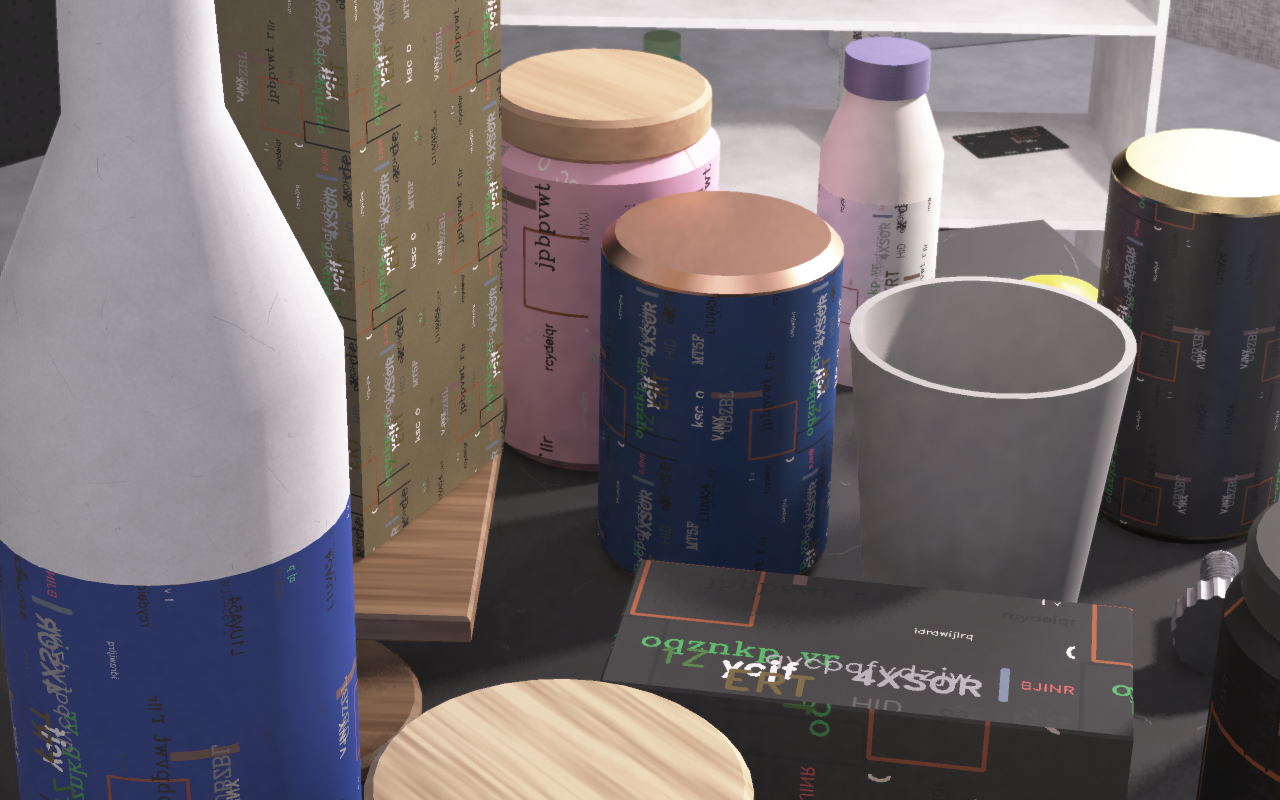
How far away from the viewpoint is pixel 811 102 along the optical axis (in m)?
3.69

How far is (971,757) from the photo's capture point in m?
0.63

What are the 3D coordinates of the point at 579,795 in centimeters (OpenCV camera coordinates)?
(-1.3, 8.3, 54.2)

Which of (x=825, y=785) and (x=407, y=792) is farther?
(x=825, y=785)

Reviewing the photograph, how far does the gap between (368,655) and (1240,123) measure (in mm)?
3067

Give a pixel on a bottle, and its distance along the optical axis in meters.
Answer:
(881, 176), 0.904 meters

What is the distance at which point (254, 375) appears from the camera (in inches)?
20.13

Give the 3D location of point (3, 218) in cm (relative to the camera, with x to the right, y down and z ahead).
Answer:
(-80.3, -22.9, 326.6)

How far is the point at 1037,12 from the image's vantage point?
1998 mm

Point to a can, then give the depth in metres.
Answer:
(718, 382), 0.770 metres

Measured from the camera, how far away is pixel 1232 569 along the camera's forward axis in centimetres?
79.2

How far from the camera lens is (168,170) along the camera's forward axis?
0.50 metres

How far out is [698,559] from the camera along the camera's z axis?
79.8cm

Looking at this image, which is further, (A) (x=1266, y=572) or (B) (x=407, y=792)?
(A) (x=1266, y=572)

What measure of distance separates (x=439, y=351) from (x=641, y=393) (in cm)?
11.0

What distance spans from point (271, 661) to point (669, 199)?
309mm

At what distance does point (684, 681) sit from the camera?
2.098 ft

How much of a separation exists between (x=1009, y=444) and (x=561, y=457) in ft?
0.72

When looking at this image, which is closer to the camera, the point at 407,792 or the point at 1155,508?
the point at 407,792
